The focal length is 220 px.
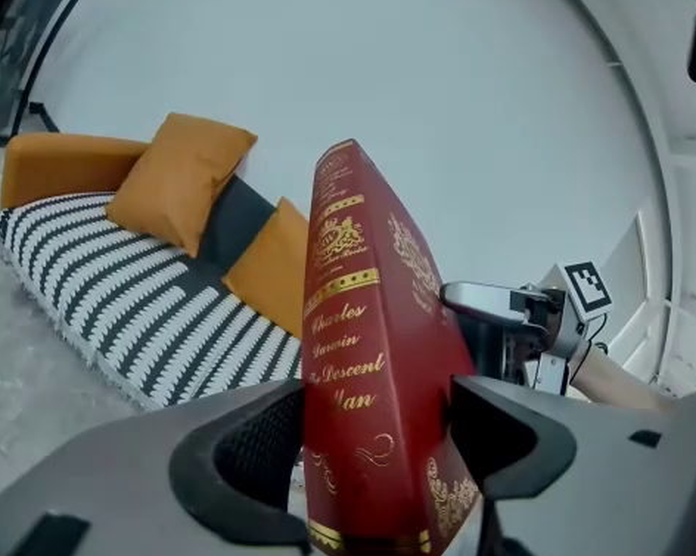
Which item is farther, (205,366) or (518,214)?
(518,214)

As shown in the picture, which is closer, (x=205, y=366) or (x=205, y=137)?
(x=205, y=366)

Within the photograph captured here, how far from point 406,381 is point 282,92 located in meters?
1.039

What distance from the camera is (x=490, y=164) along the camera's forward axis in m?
0.792

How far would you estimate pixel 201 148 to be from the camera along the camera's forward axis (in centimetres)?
62.8

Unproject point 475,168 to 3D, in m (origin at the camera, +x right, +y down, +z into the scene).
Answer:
(0.544, -0.477, 0.804)

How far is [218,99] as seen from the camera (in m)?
0.718

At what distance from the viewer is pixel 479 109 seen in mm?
706

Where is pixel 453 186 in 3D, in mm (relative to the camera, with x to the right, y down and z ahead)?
(445, -394, 839)

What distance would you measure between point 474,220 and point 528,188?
348 millimetres

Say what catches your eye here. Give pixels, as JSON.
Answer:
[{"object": "book", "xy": [415, 316]}]

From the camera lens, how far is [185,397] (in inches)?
15.89

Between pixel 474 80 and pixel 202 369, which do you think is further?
pixel 474 80

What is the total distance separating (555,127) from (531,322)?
1.290 m

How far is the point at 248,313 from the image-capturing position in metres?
0.761

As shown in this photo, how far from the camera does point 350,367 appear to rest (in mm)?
98

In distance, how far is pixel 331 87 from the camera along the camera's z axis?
0.707 metres

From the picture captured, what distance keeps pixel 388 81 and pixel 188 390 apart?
1172mm
